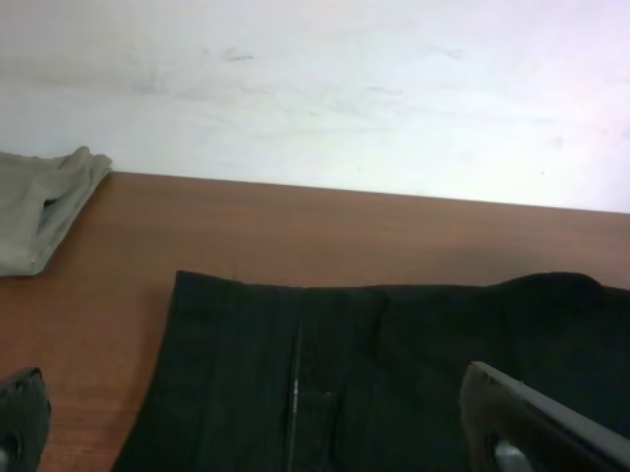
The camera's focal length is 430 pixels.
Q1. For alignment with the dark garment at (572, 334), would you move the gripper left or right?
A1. From what I can see, right.

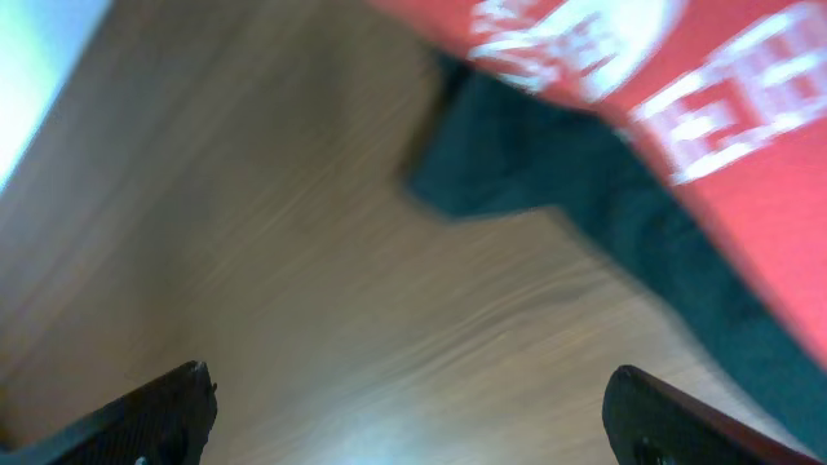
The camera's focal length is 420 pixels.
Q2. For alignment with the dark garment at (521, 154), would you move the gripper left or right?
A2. From what I can see, right.

